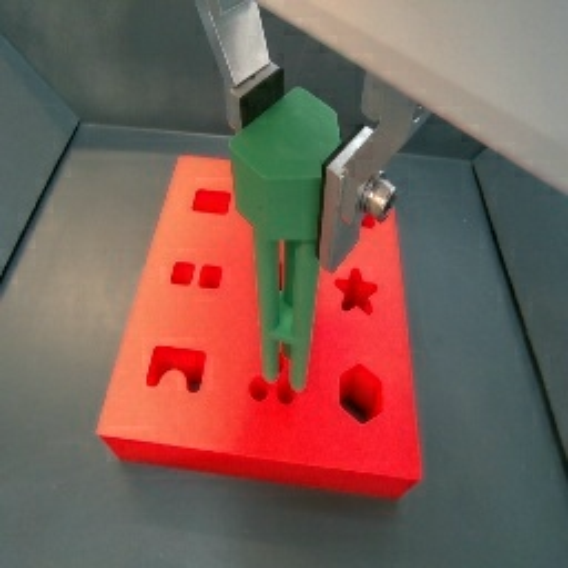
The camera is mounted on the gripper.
Need depth of the red slab located at x=222, y=333 from the camera. Measure in m. -> 0.279 m
How far does the camera sit from the point at x=291, y=342 in m? -> 0.205 m
Please estimate how far the point at x=145, y=80 lies from the red slab located at x=222, y=333. Measure in m. -> 0.291 m
Determine the distance from the point at x=269, y=311 to the point at x=398, y=551. Measure in m. -> 0.183 m
Estimate the camera's range to the point at x=200, y=467. Measure in m. -> 0.267 m
Range to the point at x=258, y=544 in m? -> 0.257 m
what is distance of the point at x=109, y=85 to the camera
Measure in m. -> 0.435 m
